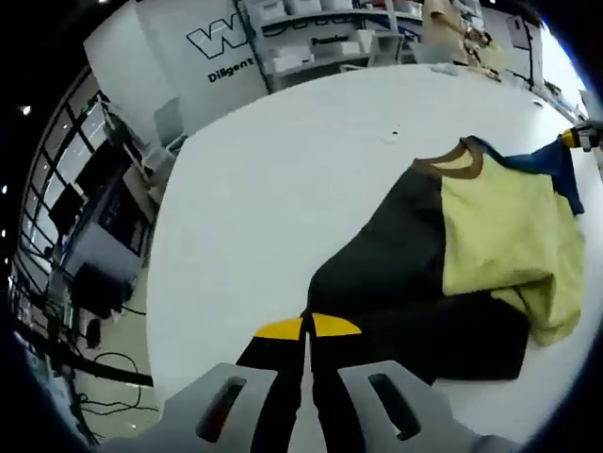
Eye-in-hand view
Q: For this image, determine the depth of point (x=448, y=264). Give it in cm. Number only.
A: 13.6
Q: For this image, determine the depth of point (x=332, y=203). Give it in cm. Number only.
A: 23.6
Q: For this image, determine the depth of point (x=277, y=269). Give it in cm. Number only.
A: 20.2
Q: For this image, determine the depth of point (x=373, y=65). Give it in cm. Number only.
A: 118.6
